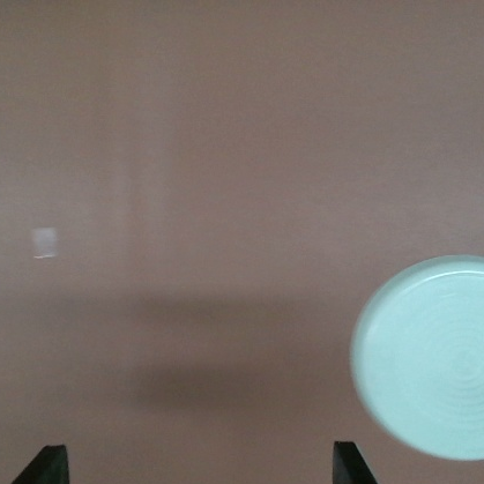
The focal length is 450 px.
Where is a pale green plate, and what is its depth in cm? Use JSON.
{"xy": [462, 347], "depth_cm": 36.1}
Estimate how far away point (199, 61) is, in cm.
41.9
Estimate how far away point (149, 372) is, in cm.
44.2
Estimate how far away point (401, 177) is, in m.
0.39
